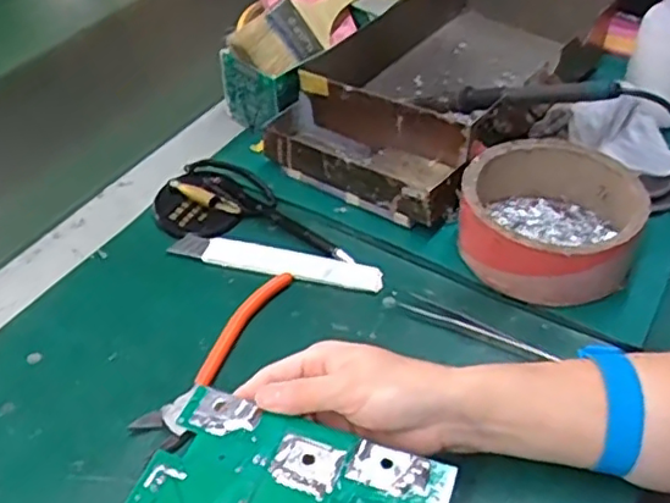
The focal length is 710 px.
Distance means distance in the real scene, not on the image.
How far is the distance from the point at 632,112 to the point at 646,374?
27.5cm

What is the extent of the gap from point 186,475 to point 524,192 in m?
0.33

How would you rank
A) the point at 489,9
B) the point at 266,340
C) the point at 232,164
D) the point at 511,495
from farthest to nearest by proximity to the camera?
the point at 489,9, the point at 232,164, the point at 266,340, the point at 511,495

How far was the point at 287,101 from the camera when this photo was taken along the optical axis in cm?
58.2

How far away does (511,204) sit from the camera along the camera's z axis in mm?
531

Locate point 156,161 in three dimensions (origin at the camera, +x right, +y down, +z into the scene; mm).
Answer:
(-147, -74, 592)

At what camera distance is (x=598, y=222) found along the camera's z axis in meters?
0.51

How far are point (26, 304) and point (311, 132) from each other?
0.26 m

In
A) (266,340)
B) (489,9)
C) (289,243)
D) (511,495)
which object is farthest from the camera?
(489,9)

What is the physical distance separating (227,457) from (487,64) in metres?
0.47

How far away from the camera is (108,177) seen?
58.5 cm

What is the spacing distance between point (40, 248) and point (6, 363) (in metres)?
0.11

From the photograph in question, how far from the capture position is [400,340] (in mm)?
467

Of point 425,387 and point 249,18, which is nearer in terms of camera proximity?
point 425,387

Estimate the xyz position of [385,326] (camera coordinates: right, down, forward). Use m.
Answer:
(0.033, 0.050, 0.468)

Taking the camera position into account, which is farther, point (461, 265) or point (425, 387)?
point (461, 265)

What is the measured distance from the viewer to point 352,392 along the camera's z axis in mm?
349

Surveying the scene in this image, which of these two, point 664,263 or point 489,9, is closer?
point 664,263

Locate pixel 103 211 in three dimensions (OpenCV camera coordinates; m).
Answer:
(-0.178, -0.031, 0.552)

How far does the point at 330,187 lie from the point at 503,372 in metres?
0.23

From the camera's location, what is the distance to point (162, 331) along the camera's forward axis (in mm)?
473

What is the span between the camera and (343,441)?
351 millimetres

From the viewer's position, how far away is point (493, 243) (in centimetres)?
45.0
